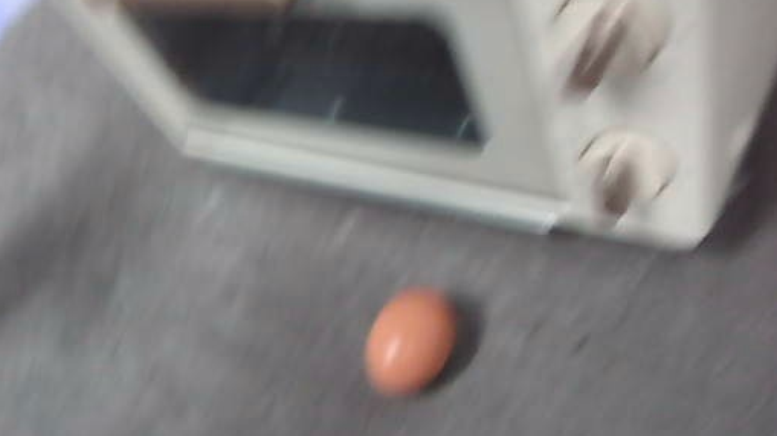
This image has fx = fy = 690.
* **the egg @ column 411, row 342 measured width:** 1.7 inches.
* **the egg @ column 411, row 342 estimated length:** 2.5 inches.
